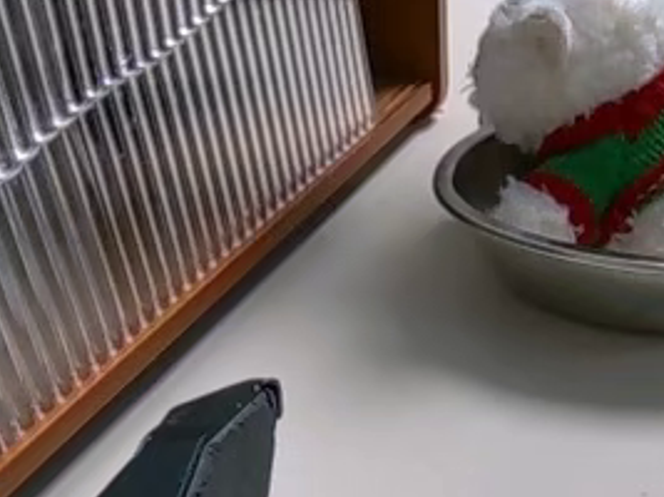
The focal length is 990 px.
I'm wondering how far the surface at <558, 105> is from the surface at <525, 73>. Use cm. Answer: Straight line: 1.6cm.
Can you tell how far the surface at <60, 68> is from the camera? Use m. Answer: The depth is 0.279m.
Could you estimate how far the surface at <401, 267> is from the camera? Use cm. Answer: It's about 38.6cm away.
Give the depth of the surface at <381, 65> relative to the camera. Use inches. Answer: It's 19.5in away.
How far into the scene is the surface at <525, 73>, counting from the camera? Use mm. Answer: Close to 340mm.
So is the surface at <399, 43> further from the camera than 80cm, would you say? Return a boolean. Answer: False
